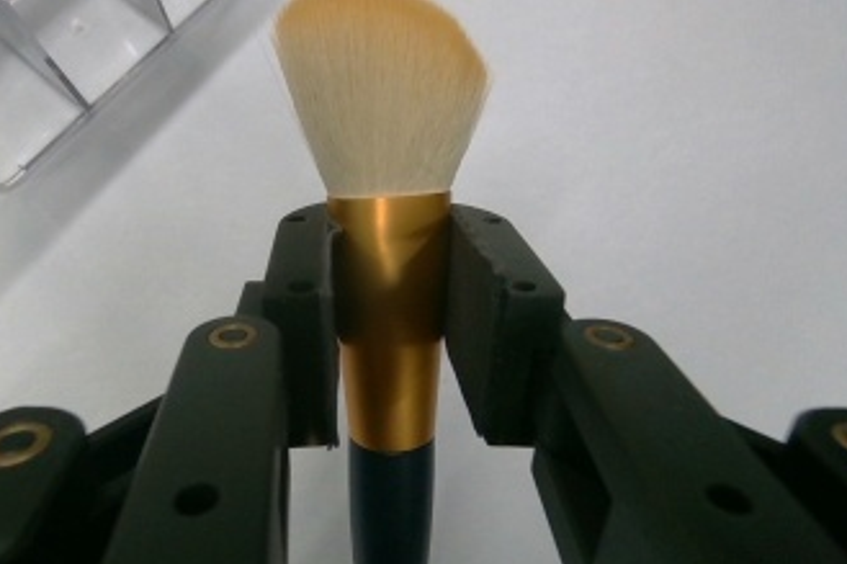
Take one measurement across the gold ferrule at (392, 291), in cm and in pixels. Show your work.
Real size ≈ 4.6 cm
Endpoints: (388, 199), (401, 451)
Apparent size = √((401 − 388)² + (451 − 199)²) = 252 px
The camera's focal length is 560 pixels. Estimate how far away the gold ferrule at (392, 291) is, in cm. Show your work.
Depth = focal length × real size ÷ apparent size = 560 × 4.6 ÷ 252 = 10.2 cm
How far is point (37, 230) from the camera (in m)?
0.19
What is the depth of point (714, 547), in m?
0.05
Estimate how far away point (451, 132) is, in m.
0.10
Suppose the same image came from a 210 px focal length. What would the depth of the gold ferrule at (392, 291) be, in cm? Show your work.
Depth = focal length × real size ÷ apparent size = 210 × 4.6 ÷ 252 = 3.8 cm
